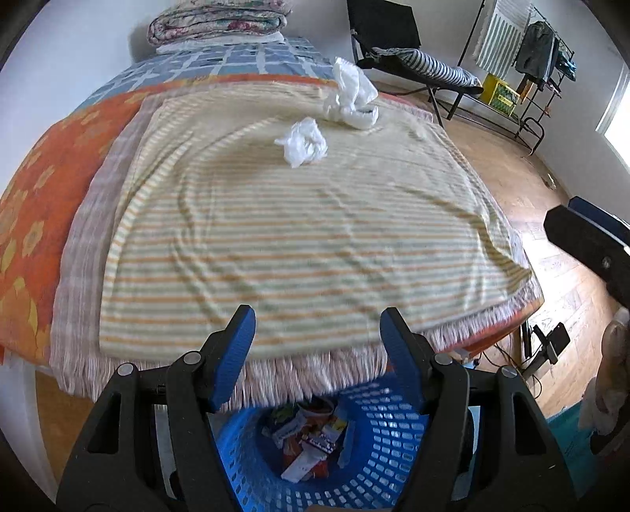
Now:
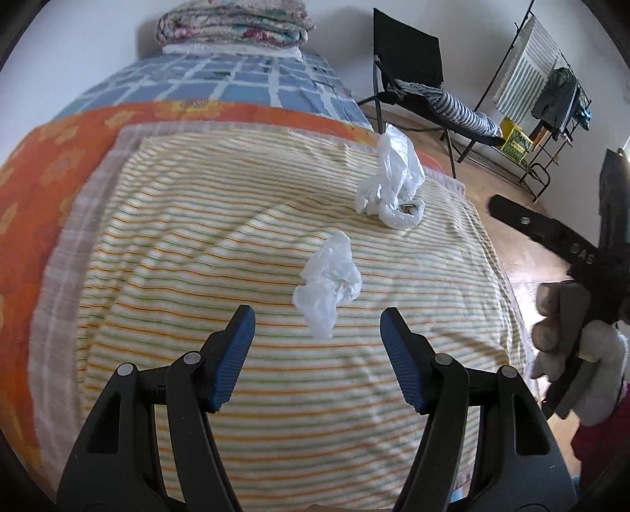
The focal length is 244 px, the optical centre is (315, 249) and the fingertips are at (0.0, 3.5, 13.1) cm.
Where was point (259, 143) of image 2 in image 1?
[252, 92]
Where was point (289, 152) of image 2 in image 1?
[275, 94]
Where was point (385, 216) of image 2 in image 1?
[345, 116]
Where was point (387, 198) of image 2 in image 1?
[345, 104]
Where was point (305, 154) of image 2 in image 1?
[287, 95]
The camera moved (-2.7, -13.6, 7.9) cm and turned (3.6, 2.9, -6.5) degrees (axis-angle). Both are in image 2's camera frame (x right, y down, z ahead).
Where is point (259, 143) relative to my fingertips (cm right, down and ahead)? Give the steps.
In image 1: (252, 92)
Lens distortion: too large to triangulate
Estimated depth ≈ 30.6 cm
Right of the camera ≈ -7.8 cm
Down from the camera ≈ -14.4 cm
Offset = (right, down, depth) − fingertips = (-7.8, -14.4, 30.6) − (0.0, 3.5, 13.1) = (-7.8, -17.9, 17.5) cm
Between the fingers? no
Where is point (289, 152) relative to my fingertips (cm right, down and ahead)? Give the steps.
In image 1: (275, 94)
Lens distortion: too large to triangulate
Estimated depth ≈ 31.7 cm
Right of the camera ≈ -3.6 cm
Down from the camera ≈ -13.4 cm
Offset = (right, down, depth) − fingertips = (-3.6, -13.4, 31.7) − (0.0, 3.5, 13.1) = (-3.6, -16.9, 18.6) cm
Between the fingers? no
